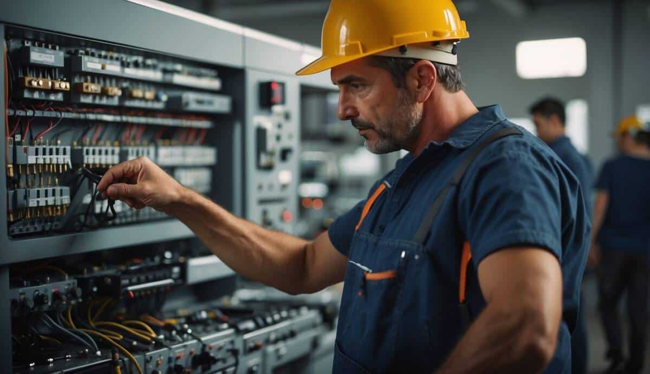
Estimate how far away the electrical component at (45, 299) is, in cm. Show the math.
Edges: (10, 302), (81, 291)
Physical span ~ 18.9 cm
Span in pixels = sqrt((81 - 10)**2 + (302 - 291)**2) = 72 px
Focal length ~ 610 px
Depth = focal length * physical span / span in pixels = 610 * 18.9 / 72 = 160.1 cm
